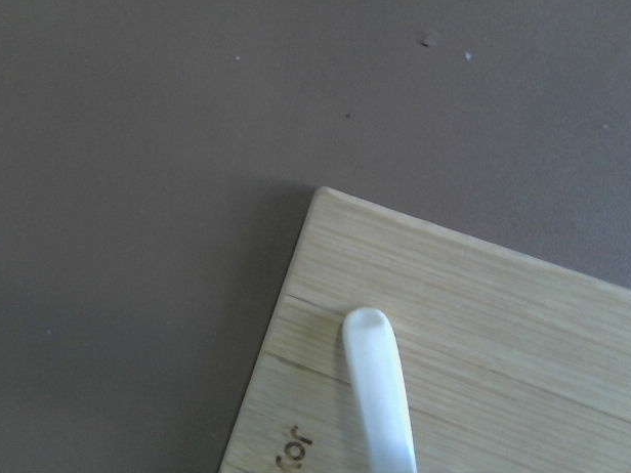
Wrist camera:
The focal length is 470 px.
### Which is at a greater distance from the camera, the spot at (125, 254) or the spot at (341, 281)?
The spot at (125, 254), I'd say.

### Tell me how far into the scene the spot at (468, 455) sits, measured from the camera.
Somewhere near 164 mm.

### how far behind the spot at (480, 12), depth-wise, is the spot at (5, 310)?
It's 27 mm deeper.

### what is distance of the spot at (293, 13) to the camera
About 184 mm.

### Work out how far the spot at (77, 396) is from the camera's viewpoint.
Maybe 200 mm.

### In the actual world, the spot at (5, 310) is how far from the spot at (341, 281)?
The distance is about 148 mm.

